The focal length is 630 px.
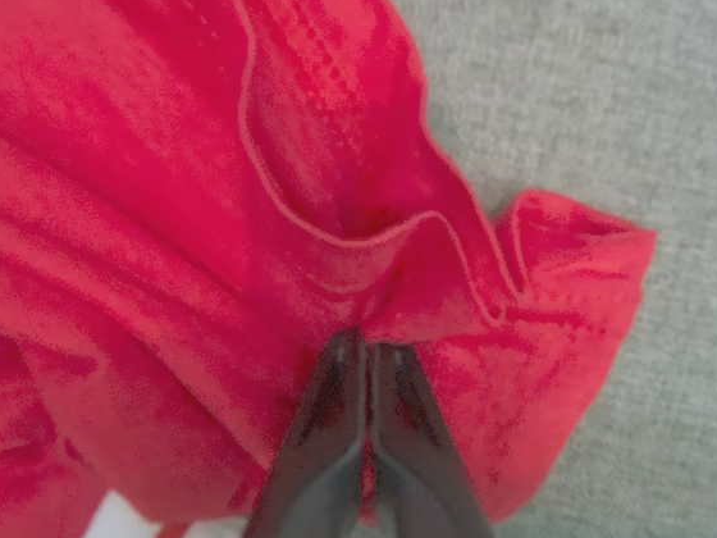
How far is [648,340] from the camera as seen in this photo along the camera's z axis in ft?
0.330

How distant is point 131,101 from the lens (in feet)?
0.304

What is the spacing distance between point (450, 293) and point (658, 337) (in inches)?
1.41

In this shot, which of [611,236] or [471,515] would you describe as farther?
[611,236]

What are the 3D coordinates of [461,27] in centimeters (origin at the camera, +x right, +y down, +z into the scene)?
(1.5, -3.6, 9.5)

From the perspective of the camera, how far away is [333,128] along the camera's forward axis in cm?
9.4

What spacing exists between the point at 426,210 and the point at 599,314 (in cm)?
3.2

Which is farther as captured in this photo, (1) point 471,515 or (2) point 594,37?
(2) point 594,37

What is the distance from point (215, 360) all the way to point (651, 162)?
2.89 inches

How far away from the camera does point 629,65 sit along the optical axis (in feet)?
0.314

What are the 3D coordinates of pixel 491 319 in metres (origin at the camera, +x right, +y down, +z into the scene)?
(0.020, 0.008, 0.094)

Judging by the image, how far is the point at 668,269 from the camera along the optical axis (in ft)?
0.326

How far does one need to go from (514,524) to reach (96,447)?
0.070 m

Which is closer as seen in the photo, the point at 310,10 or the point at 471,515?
the point at 471,515

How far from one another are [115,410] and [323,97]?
0.189ft

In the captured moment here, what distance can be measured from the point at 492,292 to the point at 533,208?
0.014 m

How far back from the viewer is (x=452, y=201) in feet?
0.302

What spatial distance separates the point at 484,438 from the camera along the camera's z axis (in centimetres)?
9.8

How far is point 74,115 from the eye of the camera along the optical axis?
0.093m

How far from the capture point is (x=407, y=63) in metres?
0.093

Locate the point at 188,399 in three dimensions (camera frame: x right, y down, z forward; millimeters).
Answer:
(-27, 21, 98)
